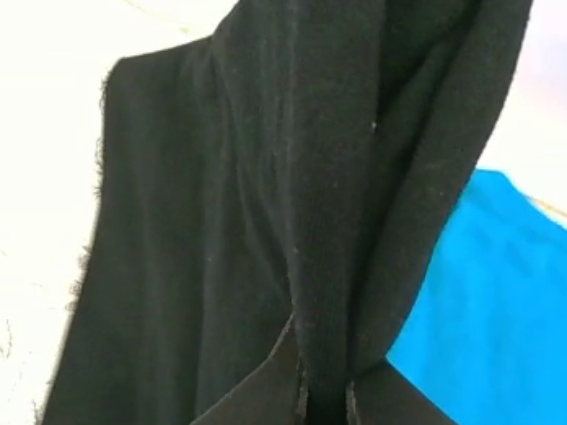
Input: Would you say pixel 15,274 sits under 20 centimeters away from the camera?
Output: No.
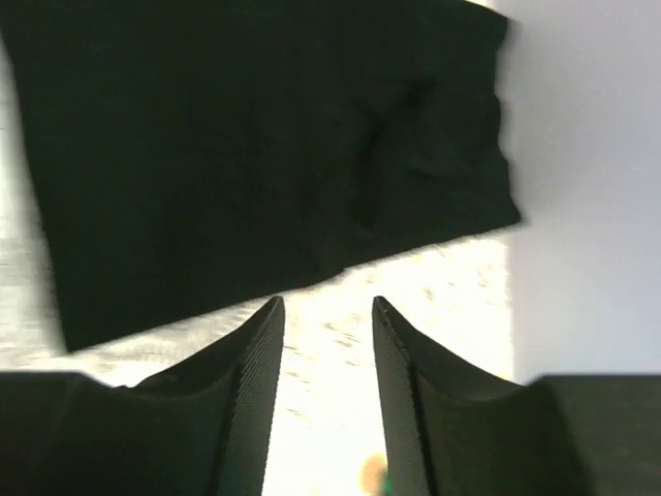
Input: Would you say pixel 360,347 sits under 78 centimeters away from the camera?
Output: Yes.
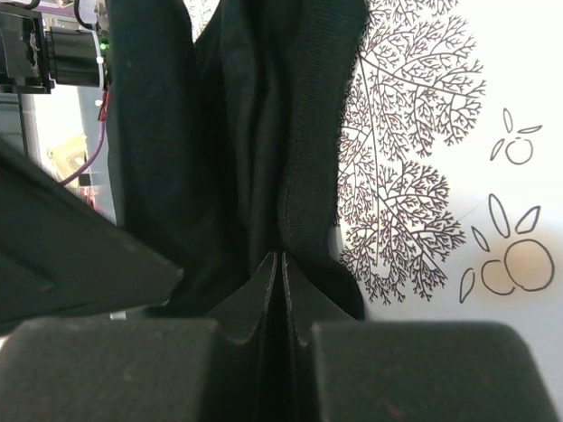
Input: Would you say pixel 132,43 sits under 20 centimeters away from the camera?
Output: Yes.
